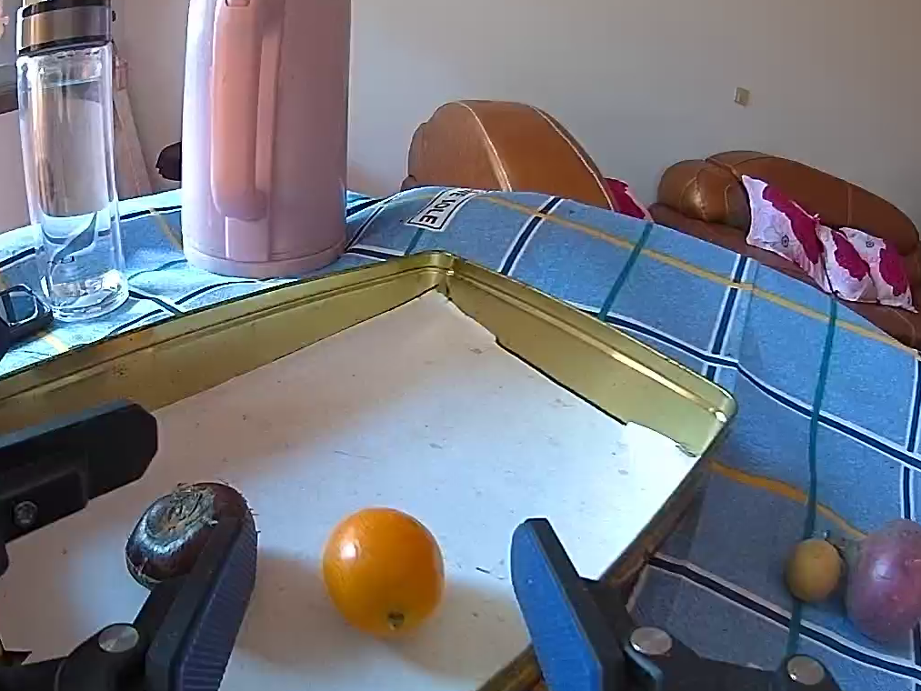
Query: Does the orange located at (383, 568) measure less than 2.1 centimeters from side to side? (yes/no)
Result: No
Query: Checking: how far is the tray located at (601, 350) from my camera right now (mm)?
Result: Approx. 262 millimeters
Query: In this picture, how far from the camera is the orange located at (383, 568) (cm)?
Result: Approx. 15.0 centimeters
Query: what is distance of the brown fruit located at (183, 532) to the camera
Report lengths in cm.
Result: Approx. 15.7 centimeters
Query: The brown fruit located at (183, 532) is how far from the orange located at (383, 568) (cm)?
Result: Approx. 6.1 centimeters
